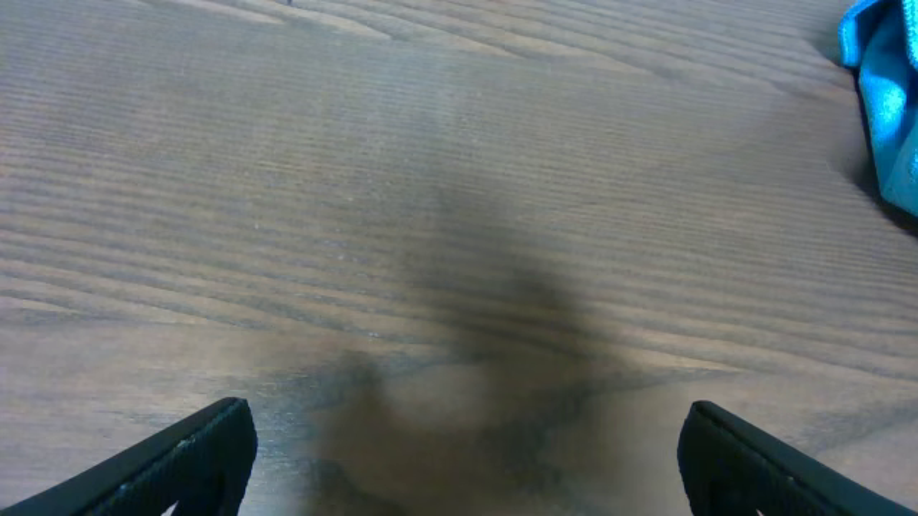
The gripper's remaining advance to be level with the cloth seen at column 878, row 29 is 261 mm.
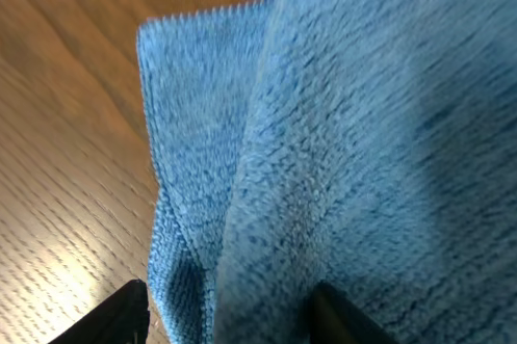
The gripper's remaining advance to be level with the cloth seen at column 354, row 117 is 38 mm.
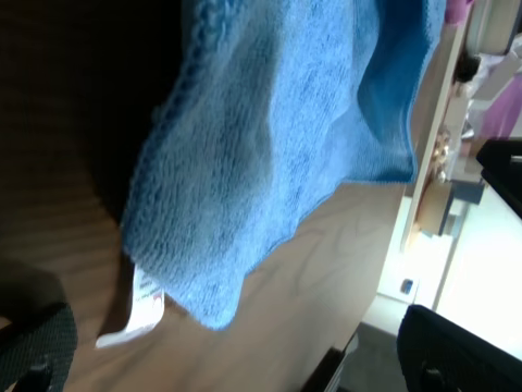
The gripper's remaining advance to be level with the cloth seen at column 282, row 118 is 83 mm.
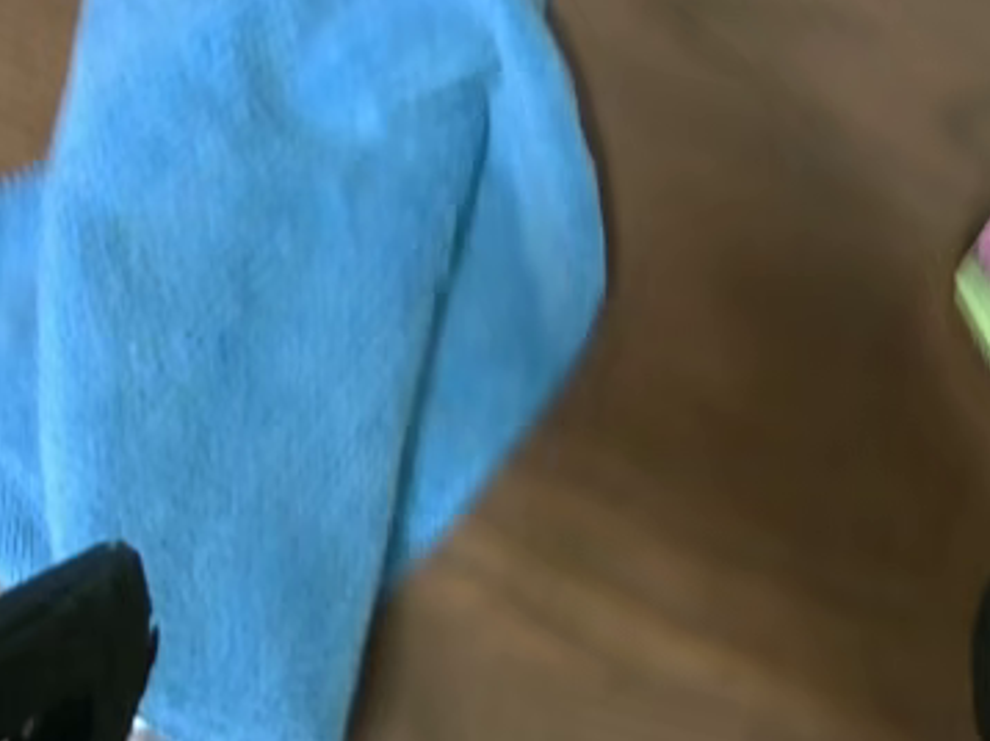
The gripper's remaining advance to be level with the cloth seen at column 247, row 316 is 162 mm.
